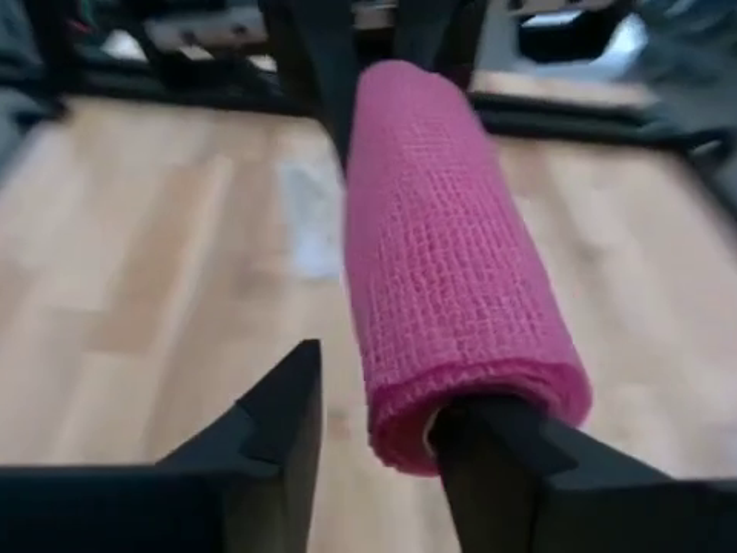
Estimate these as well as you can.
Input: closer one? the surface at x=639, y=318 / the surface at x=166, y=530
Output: The surface at x=166, y=530
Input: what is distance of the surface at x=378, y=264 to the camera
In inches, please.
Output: ~3.6 inches
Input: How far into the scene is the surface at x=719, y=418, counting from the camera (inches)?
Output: ~14.5 inches
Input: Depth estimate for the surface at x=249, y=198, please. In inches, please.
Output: ~18.0 inches
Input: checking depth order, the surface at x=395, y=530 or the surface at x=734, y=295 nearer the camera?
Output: The surface at x=395, y=530
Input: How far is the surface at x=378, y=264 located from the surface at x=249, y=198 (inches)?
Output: ~15.3 inches
